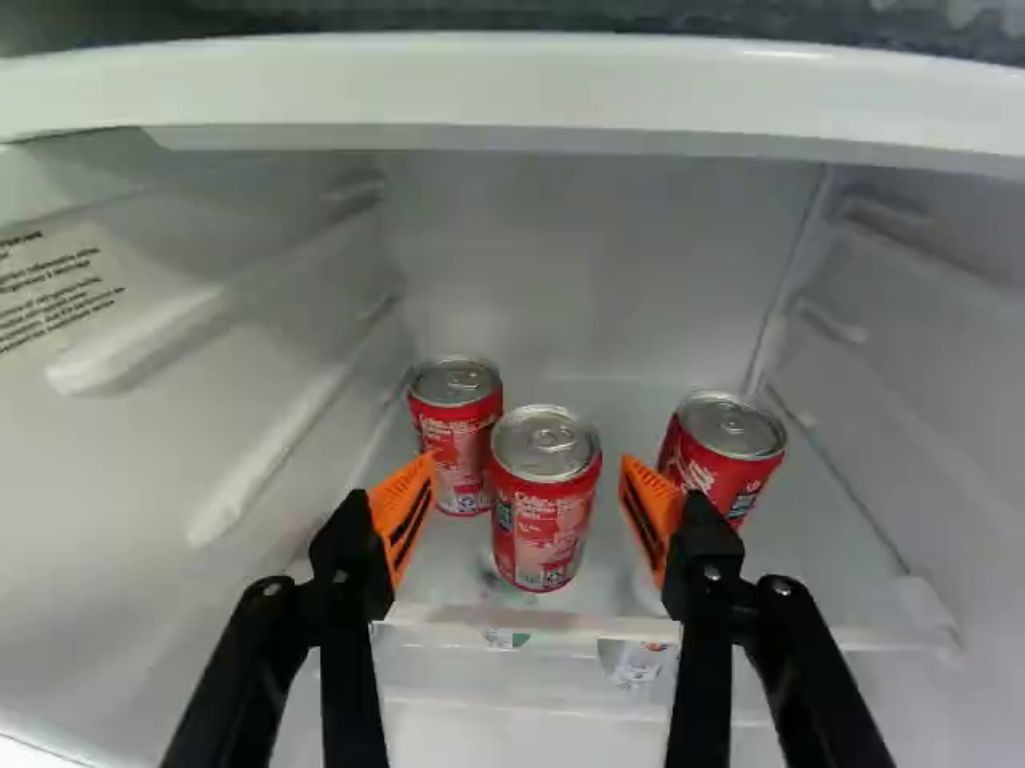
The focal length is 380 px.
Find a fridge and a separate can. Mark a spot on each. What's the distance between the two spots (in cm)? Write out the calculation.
Fridge: at (276, 204), depth ≈ 20.7 cm
Separate can: at (546, 455), depth ≈ 18.2 cm
Difference across the image ≈ 19.9 cm
Depth difference = 20.7 - 18.2 = 2.5 cm
Distance = √(difference across the image² + depth difference²) = √(19.9² + 2.5²) = 20.1 cm
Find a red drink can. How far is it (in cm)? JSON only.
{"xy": [724, 444], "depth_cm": 19.2}
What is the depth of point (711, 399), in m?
0.218
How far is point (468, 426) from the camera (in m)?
0.225
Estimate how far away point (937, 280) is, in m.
0.225
